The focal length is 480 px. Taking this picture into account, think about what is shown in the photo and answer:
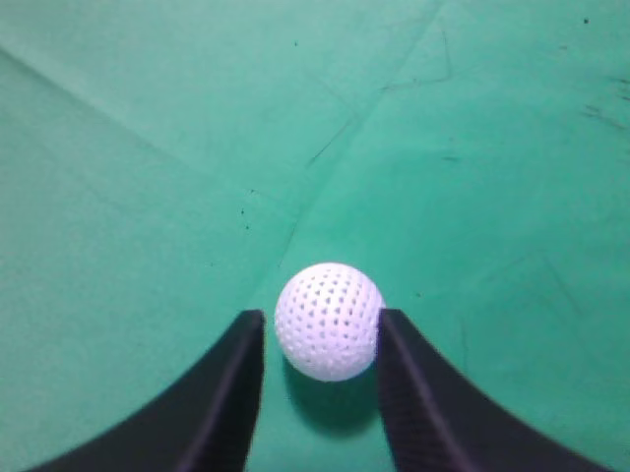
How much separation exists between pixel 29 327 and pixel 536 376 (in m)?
0.20

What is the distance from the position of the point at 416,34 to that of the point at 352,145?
6.2 centimetres

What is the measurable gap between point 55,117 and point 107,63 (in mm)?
35

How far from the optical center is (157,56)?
0.23 metres

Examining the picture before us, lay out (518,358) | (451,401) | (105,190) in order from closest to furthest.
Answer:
(451,401)
(518,358)
(105,190)

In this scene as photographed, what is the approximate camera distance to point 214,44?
229 millimetres

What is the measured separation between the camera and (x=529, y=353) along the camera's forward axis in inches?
7.55

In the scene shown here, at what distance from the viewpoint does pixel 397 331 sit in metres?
0.10

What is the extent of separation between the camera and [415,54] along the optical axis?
0.22 metres

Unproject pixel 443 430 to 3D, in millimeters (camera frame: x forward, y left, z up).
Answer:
(71, -19, -31)

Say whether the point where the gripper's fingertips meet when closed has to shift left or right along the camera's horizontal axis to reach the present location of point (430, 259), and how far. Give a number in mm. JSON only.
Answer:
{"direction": "right", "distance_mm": 46}

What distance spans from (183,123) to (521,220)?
15.3cm

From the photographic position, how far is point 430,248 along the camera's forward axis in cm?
20.2

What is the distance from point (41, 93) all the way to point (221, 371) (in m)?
0.20

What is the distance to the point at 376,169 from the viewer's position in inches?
8.33

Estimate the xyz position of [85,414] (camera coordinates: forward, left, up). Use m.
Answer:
(0.193, 0.091, -0.077)

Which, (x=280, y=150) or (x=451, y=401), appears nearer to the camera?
(x=451, y=401)

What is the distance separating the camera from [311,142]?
21.6 cm

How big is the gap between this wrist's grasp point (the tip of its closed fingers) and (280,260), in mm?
86

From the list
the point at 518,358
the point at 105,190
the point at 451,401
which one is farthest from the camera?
the point at 105,190

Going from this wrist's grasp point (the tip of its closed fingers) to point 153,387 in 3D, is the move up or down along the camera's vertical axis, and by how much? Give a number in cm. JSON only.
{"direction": "down", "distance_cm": 3.6}

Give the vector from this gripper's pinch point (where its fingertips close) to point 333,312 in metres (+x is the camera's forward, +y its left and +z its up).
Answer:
(0.035, -0.004, 0.002)

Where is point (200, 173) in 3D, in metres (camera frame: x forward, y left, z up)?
(0.214, 0.051, 0.020)

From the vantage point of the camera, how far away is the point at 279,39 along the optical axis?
0.749ft

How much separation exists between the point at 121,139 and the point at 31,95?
0.161ft

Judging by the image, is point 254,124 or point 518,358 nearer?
point 518,358

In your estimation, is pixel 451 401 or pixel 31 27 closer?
pixel 451 401
